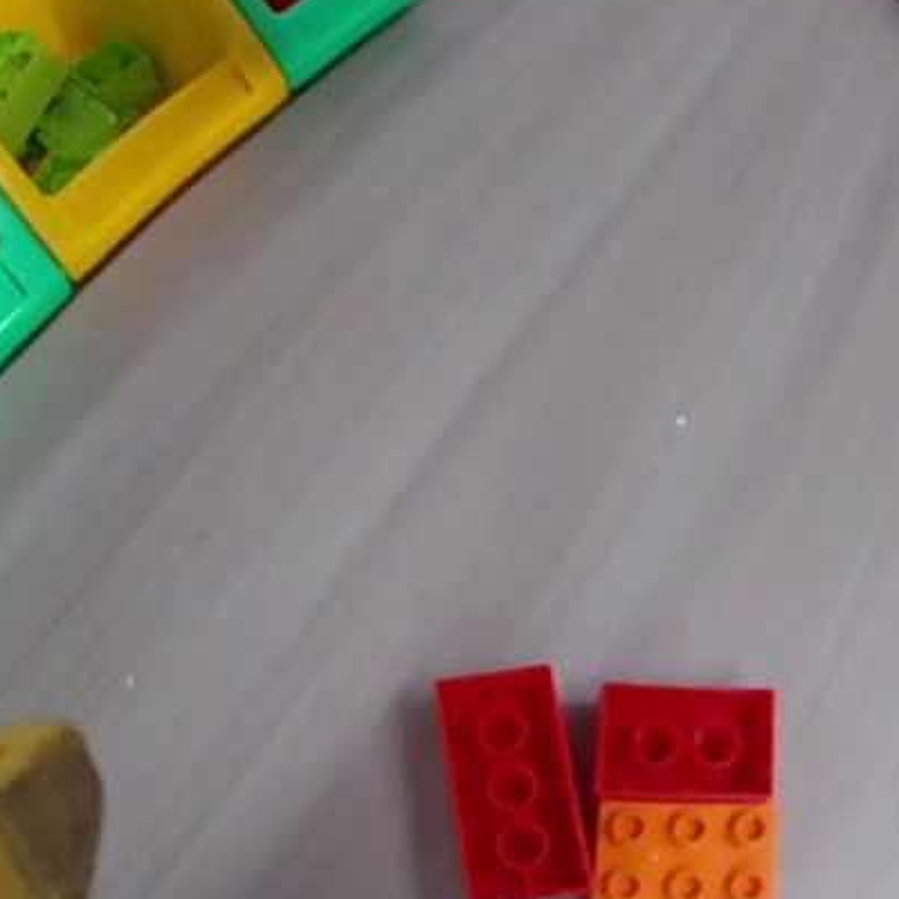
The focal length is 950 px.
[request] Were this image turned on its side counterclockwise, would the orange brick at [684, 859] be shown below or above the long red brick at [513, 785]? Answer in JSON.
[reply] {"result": "above"}
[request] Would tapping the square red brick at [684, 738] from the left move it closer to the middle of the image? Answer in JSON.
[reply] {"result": "no"}
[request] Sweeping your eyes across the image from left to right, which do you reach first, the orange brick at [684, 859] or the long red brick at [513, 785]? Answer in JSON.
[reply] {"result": "the long red brick"}
